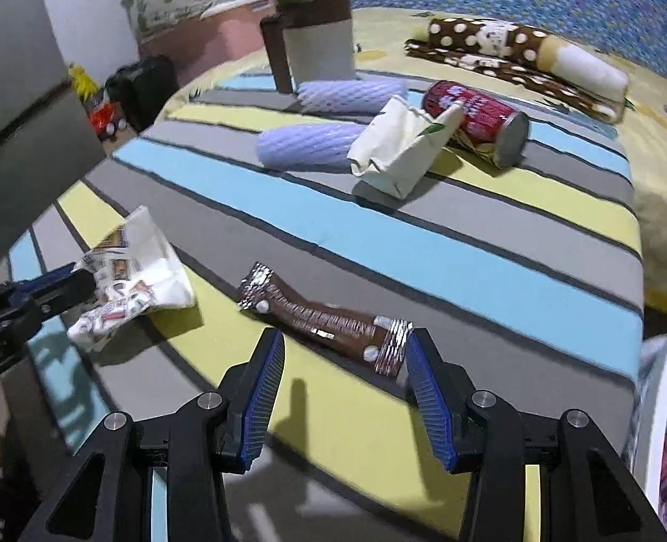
The spot at pixel (352,499) sits 114 millimeters from the camera.
Checking the spot at pixel (318,136) against the spot at pixel (134,283), the one with less depth is the spot at pixel (134,283).
The estimated depth of the spot at pixel (156,248) from the camera is 169 millimeters.
The picture puts the spot at pixel (481,122) at a depth of 209 millimeters.
The z-distance from the camera to the spot at pixel (607,300) is 146 millimeters.
The spot at pixel (461,62) sits 568 millimeters from the camera.
